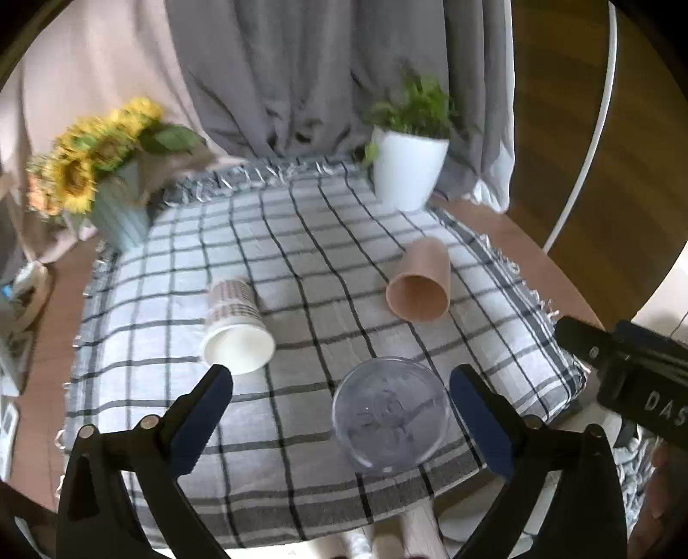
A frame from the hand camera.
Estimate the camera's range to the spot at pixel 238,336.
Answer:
approx. 22.7 centimetres
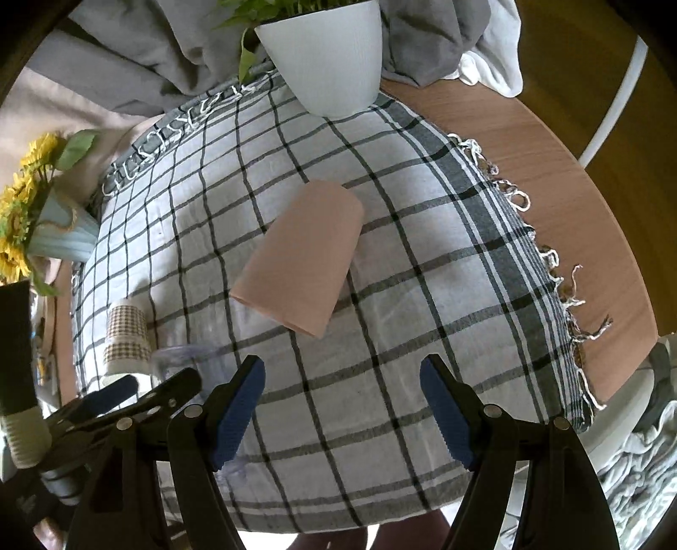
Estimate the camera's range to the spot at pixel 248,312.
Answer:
approx. 22.9 centimetres
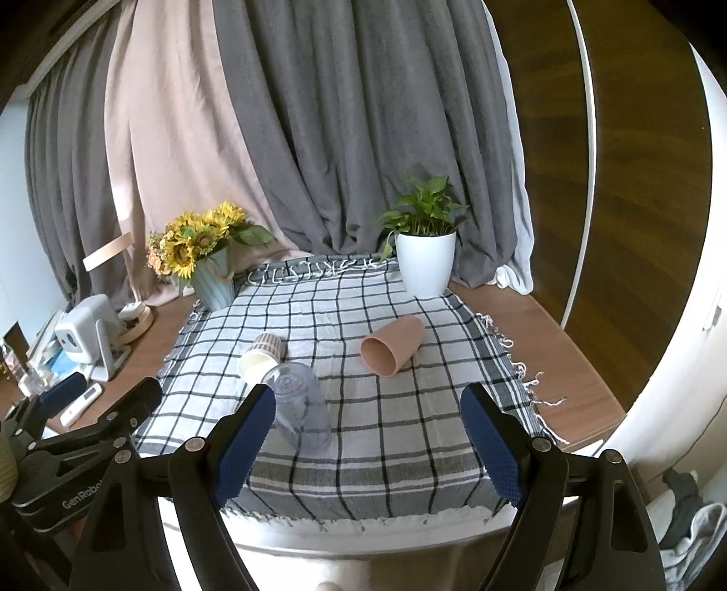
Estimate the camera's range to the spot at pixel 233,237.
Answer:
approx. 66.4 centimetres
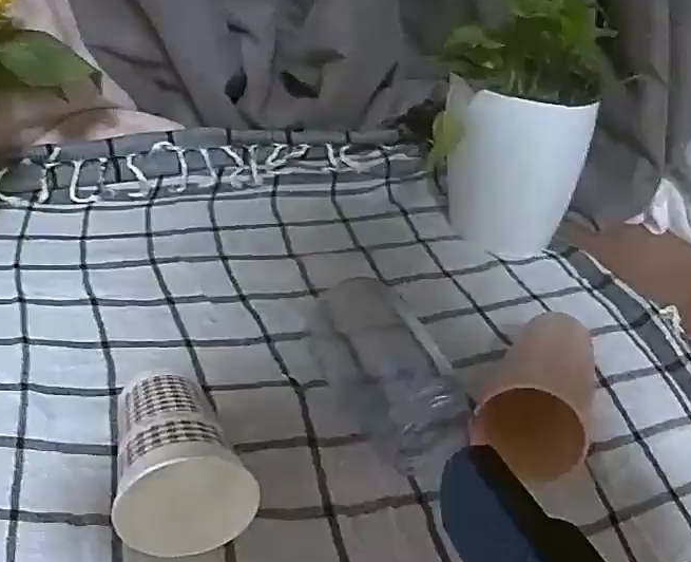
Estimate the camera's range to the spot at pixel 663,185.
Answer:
approx. 66.1 centimetres
